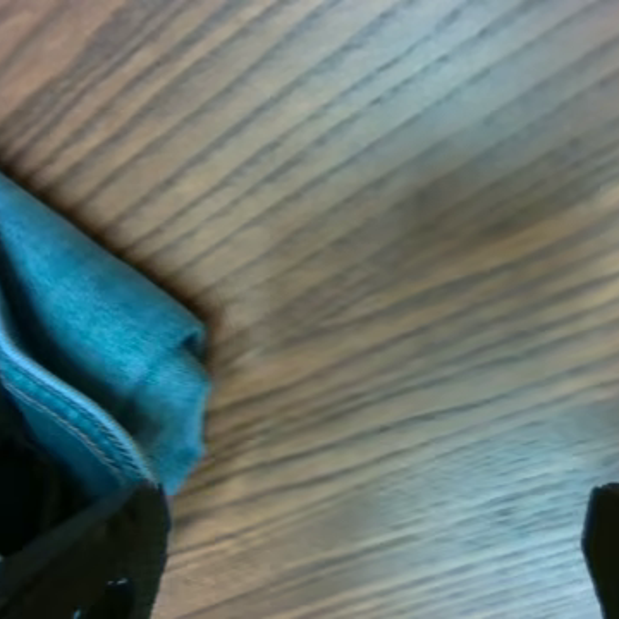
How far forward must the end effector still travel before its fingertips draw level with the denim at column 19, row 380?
3.9 cm.

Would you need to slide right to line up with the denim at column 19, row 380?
Nope.

